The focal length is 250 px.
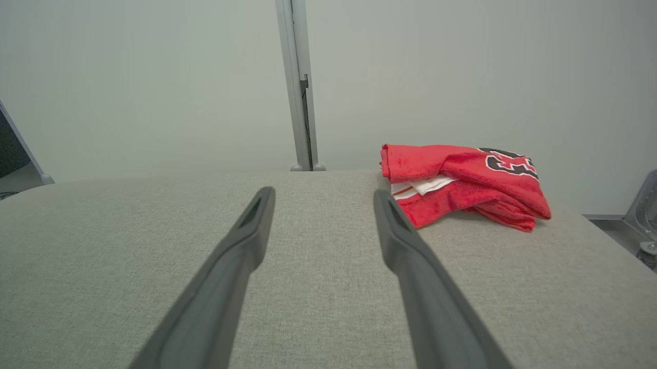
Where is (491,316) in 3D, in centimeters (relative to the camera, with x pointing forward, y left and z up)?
(20.6, -13.9, -11.6)

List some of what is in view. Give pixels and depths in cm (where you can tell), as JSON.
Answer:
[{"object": "shirt", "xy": [462, 180], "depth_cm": 30.5}, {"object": "metal bracket", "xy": [643, 214]}]

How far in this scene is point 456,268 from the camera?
0.820 feet

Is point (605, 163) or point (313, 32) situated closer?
point (313, 32)

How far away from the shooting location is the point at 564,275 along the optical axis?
0.23 m

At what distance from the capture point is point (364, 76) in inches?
25.76

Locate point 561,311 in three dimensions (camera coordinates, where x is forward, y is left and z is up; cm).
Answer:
(20.4, -20.2, -11.4)

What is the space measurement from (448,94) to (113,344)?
766 mm

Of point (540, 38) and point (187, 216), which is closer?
point (187, 216)

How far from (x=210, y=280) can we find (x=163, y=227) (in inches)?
13.07

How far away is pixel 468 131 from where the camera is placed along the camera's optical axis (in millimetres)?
694

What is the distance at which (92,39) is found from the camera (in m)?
0.67

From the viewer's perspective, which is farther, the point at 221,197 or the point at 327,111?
the point at 327,111

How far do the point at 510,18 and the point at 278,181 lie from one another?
0.64 meters

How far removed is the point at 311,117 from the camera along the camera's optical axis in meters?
0.72

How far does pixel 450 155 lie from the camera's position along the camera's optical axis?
1.012ft

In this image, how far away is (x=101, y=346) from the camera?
201 mm

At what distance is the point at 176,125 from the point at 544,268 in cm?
89.4
